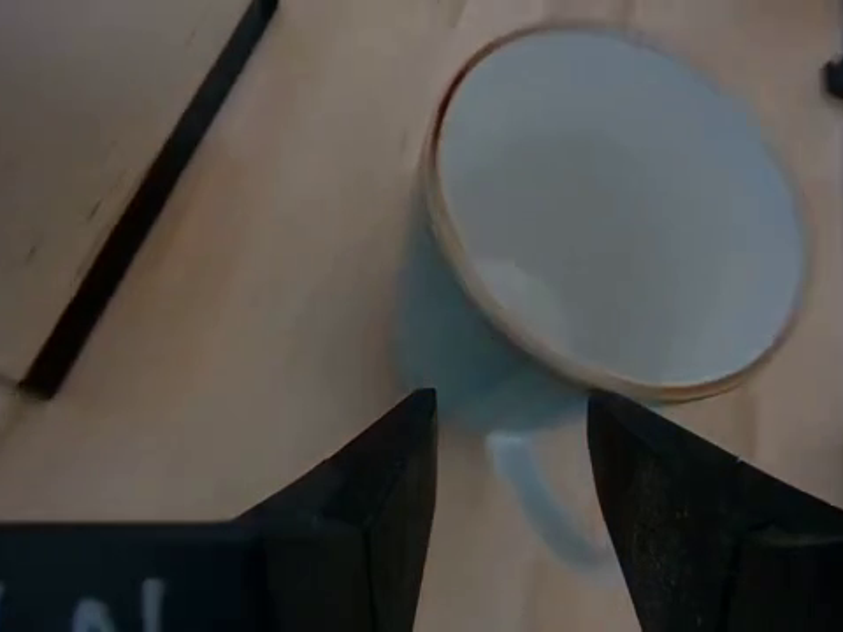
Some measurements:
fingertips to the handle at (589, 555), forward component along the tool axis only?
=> 3.1 in more.
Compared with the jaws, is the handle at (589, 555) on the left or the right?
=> Right!
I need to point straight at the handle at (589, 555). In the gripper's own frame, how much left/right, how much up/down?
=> You'd move 1.4 in to the right and 4.1 in down.
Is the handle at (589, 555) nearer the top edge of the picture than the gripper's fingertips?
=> No.
